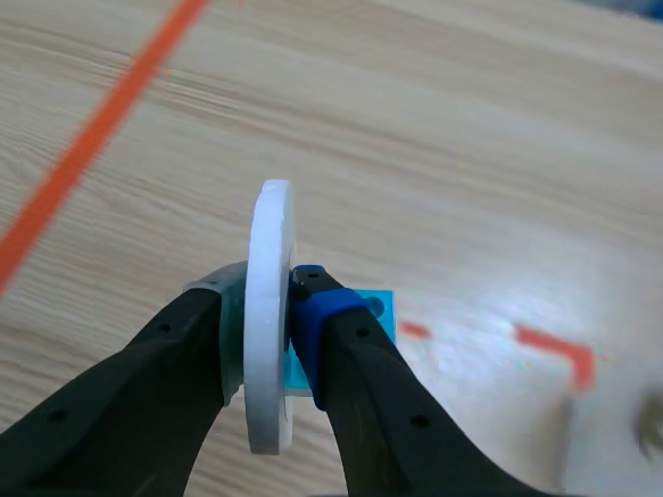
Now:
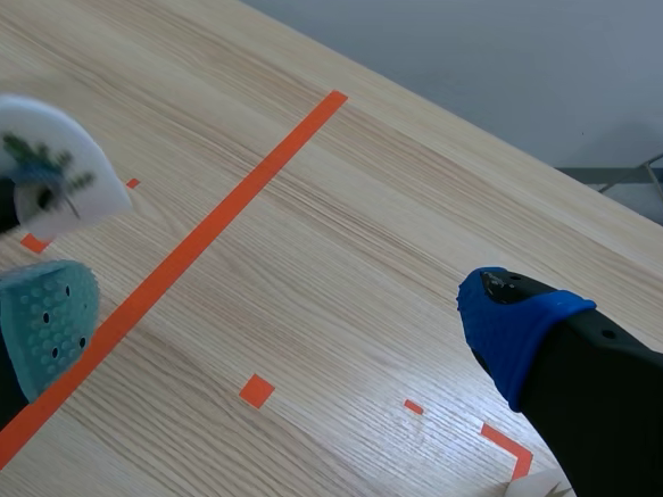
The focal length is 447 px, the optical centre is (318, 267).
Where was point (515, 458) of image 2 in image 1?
[571, 363]
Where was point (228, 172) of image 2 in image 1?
[86, 84]
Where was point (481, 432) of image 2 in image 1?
[516, 340]
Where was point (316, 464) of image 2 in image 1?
[294, 447]
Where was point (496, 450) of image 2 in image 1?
[542, 360]
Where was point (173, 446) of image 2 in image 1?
hidden
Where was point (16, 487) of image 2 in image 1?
out of view
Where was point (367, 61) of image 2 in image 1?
out of view
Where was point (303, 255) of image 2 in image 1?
[214, 166]
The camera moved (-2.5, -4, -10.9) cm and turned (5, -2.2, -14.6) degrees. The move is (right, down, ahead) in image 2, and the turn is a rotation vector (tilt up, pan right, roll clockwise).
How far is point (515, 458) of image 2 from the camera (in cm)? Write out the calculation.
Match in image 1: (571, 363)
Lens distortion: small
Corrected for the turn = (571, 363) rotated by (-5, 2.2, 14.6) degrees = (562, 474)
Parallax in x = 562 − 515 = 47 px
Pixels from centre = 562 − 318 = 244 px
Depth = (focal length × move right − pixels from centre × move ahead) ÷ parallax = (447 × (-2.5) − 244 × (-10.9)) ÷ 47 = (-1117.5 − (-2659.6)) ÷ 47 = 1542.1 ÷ 47 = 32.8 cm
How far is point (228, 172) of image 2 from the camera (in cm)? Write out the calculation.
Match in image 1: (86, 84)
Lens distortion: small
Corrected for the turn = (86, 84) rotated by (-5, 2.2, 14.6) degrees = (161, 83)
Parallax in y = 83 − 172 = -89 px
Pixels from centre = 83 − 267 = -184 px
Depth = (focal length × move down − pixels from centre × move ahead) ÷ parallax = (447 × (-4) − (-184) × (-10.9)) ÷ (-89) = (-1788 − 2005.6) ÷ (-89) = -3793.6 ÷ (-89) = 42.6 cm
